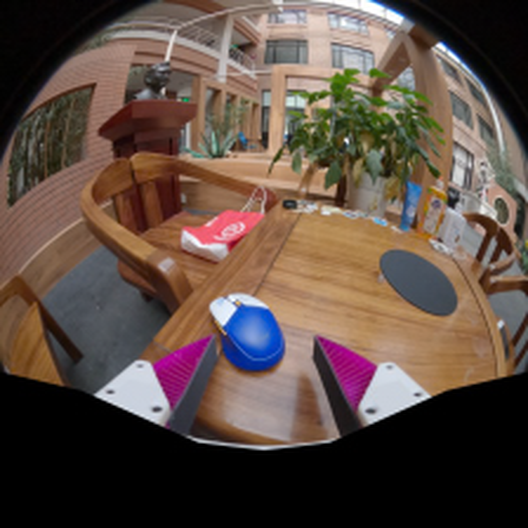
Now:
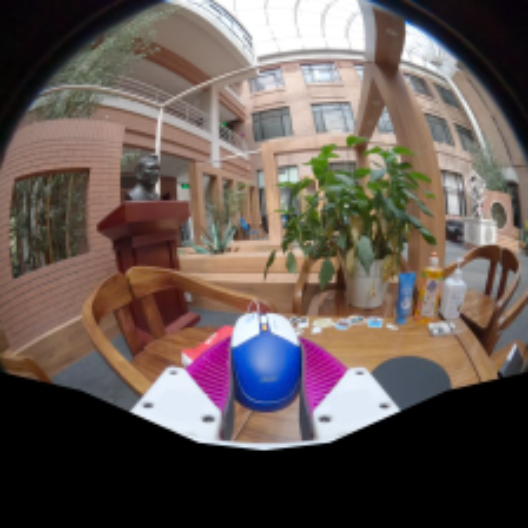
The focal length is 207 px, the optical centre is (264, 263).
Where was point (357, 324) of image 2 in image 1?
[363, 217]
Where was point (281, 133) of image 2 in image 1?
[295, 60]
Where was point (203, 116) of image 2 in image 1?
[215, 38]
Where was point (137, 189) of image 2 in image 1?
[145, 92]
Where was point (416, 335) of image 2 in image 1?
[418, 243]
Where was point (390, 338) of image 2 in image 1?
[395, 236]
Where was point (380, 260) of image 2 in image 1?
[385, 178]
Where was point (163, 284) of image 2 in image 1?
[166, 170]
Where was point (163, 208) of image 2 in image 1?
[170, 107]
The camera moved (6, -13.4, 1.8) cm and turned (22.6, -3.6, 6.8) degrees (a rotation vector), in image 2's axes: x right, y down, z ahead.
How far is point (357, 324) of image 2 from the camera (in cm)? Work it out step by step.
Match in image 1: (363, 217)
Lens distortion: too large to triangulate
Depth by eye: about 56.9 cm
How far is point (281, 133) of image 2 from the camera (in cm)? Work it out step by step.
Match in image 1: (295, 60)
Lens distortion: too large to triangulate
Depth by eye: about 704.0 cm
